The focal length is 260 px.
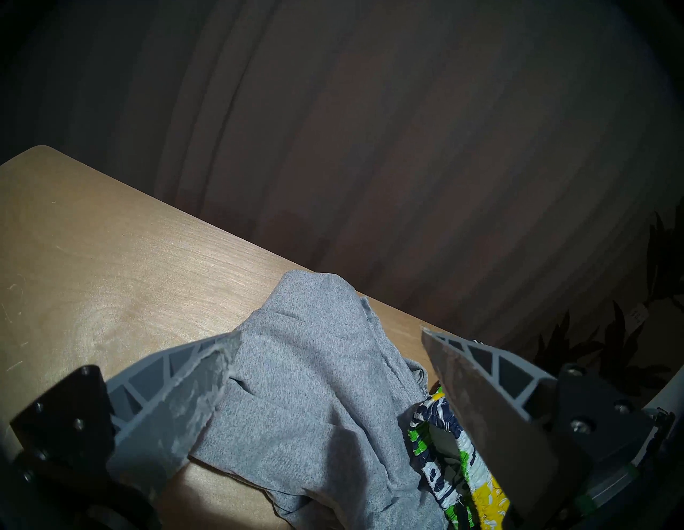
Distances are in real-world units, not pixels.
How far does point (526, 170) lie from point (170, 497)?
102.6 centimetres

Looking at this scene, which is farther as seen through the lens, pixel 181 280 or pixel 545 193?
pixel 545 193

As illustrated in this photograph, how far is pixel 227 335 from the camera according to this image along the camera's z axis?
9.8 centimetres

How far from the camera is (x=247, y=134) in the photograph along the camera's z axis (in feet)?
2.381

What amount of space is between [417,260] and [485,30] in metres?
0.735

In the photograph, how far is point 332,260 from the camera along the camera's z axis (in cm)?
97.6

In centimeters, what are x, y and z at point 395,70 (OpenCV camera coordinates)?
(15.7, -51.4, 63.5)

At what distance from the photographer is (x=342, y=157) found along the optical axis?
30.29 inches

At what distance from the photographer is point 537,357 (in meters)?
1.047

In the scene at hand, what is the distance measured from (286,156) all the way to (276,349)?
2.271 ft

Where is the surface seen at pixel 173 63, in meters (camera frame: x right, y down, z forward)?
(-0.451, -0.551, 0.596)

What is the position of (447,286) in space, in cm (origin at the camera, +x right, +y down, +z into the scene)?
(44.3, 9.3, 101.5)

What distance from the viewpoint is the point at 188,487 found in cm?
12.8

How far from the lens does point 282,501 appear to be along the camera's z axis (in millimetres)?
133

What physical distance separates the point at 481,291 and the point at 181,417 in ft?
3.763

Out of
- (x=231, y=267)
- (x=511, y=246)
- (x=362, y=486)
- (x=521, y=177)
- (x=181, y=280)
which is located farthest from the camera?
(x=511, y=246)

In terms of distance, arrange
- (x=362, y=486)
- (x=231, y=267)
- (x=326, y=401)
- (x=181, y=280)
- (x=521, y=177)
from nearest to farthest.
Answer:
(x=362, y=486), (x=326, y=401), (x=181, y=280), (x=231, y=267), (x=521, y=177)

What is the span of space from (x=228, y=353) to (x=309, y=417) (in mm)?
99

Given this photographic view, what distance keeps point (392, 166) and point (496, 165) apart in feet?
1.062

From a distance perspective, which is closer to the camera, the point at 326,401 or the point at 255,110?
the point at 326,401

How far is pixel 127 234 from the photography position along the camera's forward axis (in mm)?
238

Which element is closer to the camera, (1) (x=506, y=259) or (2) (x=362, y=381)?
(2) (x=362, y=381)

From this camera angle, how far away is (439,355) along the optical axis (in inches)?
3.87
